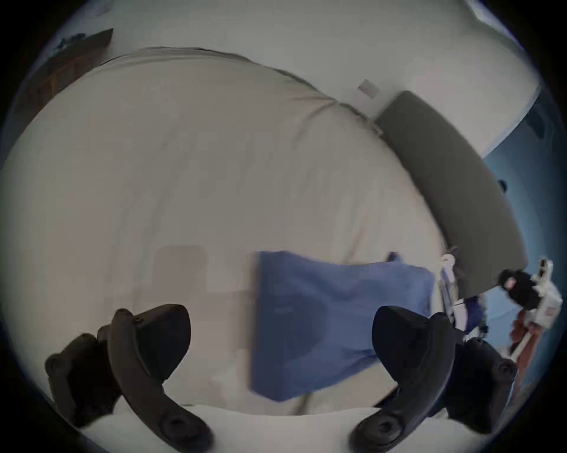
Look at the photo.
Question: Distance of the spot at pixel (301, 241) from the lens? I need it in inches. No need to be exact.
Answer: Roughly 9 in

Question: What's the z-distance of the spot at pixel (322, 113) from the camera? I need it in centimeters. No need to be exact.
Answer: Roughly 56 cm

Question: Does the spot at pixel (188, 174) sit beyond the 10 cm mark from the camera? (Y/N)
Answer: Y

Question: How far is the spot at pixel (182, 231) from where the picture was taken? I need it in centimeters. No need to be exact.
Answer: Roughly 16 cm

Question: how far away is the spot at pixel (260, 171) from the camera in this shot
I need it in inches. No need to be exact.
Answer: Roughly 10 in

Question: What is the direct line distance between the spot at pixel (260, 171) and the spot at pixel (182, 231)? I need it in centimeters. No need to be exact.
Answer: Roughly 15 cm

